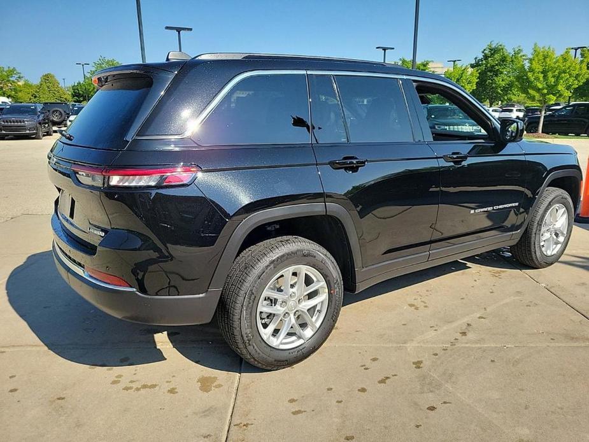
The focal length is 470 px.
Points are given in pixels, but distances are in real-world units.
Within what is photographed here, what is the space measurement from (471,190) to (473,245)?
504mm

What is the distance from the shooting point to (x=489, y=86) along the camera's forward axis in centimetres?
3700

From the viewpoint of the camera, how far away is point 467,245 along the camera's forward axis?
386 cm

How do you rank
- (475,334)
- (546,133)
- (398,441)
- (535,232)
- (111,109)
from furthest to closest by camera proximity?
(546,133) → (535,232) → (475,334) → (111,109) → (398,441)

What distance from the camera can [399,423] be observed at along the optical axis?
2416mm

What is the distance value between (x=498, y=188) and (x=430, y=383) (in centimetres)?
188

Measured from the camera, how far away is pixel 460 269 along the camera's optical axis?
466cm

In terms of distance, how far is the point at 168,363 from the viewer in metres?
3.02

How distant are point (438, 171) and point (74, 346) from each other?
2.81m

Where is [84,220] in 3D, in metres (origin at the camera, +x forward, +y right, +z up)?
(2.65, -1.18, 0.00)

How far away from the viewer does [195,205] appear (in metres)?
2.40

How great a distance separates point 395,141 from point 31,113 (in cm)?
2299

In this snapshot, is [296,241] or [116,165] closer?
[116,165]

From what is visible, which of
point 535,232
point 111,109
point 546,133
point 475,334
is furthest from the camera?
point 546,133

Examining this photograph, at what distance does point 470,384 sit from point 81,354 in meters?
2.45

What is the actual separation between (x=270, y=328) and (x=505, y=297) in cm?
224

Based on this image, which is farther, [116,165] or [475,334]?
[475,334]

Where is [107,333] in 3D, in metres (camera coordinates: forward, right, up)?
(3.39, -1.34, -0.81)

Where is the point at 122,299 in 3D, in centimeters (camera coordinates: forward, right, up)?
(249, -91, -41)

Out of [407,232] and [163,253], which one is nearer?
[163,253]

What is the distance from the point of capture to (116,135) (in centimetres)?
252

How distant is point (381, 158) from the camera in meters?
3.13

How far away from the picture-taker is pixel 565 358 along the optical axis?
9.89ft
